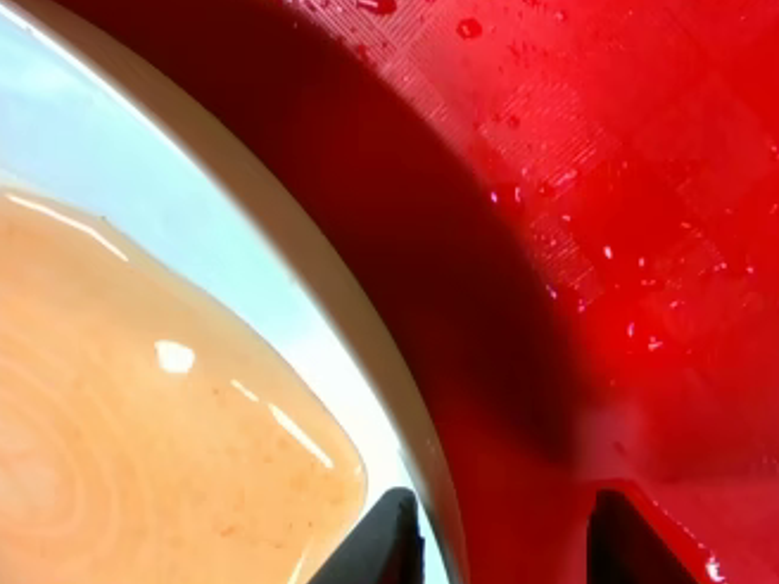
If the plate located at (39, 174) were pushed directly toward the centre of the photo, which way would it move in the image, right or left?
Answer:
Right
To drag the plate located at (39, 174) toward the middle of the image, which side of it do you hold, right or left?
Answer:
Right
